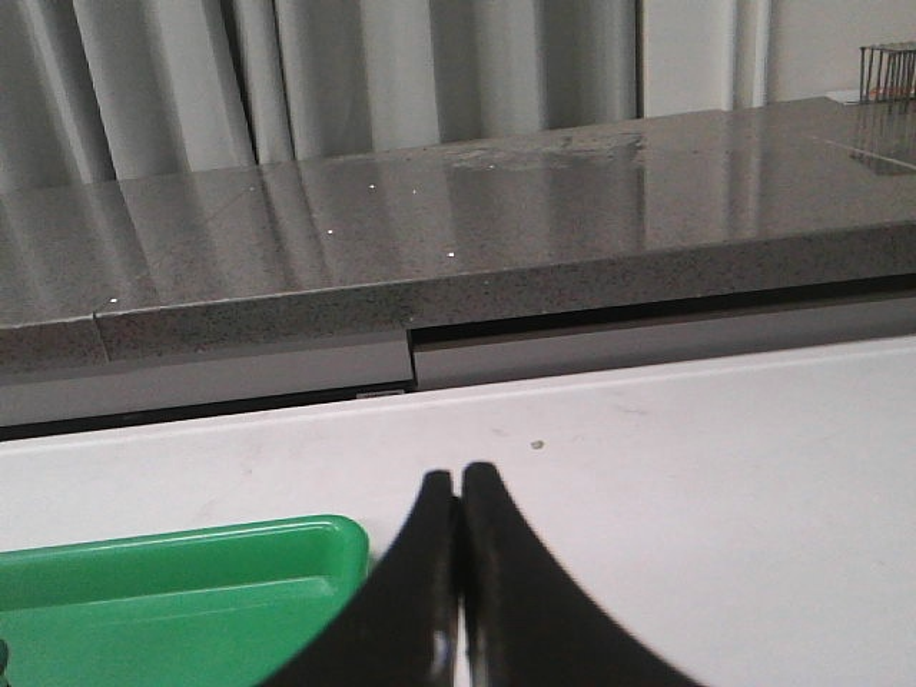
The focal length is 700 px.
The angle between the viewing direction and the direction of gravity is 65 degrees.
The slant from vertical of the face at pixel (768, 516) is 90 degrees.
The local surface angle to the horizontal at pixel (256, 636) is 2 degrees.
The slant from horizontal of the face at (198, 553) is 66 degrees.
